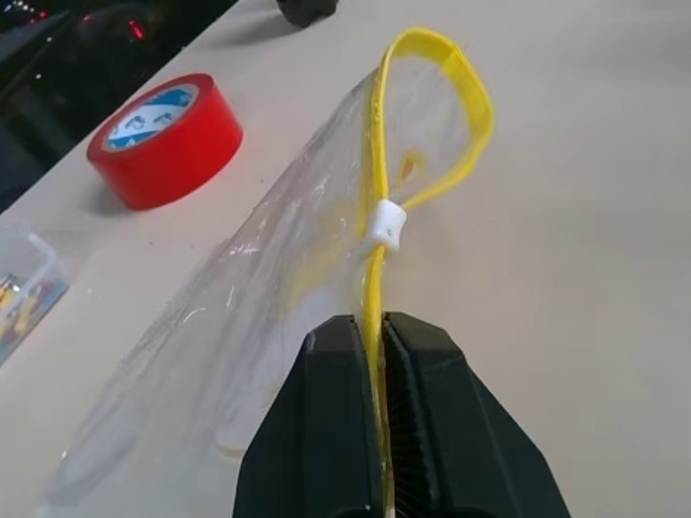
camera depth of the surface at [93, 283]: 0.357m.
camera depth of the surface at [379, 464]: 0.063m.
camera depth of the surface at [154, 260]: 0.347m.
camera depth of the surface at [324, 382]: 0.074m.
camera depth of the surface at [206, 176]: 0.396m.
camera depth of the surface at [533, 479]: 0.064m.
